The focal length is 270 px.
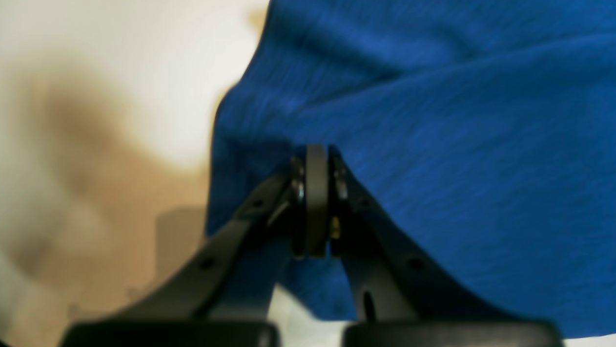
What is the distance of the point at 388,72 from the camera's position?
0.449ft

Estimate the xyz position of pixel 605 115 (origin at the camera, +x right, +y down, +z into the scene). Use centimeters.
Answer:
(15.4, -3.0, 13.1)

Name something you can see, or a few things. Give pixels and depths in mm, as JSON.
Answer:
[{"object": "t-shirt", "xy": [460, 145], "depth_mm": 137}]

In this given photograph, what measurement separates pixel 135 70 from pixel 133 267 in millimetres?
100

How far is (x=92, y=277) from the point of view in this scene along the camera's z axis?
0.138 metres

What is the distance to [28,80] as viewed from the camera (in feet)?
0.452

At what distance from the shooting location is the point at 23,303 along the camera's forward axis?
0.140 m

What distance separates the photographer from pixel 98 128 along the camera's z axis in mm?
137

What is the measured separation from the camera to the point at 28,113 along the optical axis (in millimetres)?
138

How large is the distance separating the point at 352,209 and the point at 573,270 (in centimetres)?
14.0

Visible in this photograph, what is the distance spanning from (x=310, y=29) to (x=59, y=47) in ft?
0.423

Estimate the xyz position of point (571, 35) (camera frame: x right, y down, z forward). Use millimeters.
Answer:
(137, -72, 132)

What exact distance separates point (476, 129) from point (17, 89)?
0.240m

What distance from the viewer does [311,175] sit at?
0.330 ft

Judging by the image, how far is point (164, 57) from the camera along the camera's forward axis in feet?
0.445
